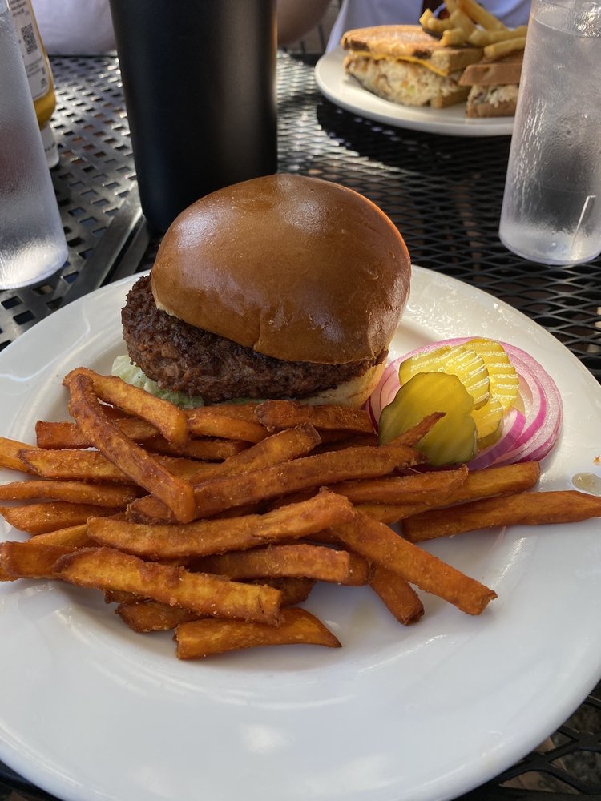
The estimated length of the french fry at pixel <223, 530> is 10.4 cm.
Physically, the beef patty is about 11.4 cm in length.
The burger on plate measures 10.4 cm across.
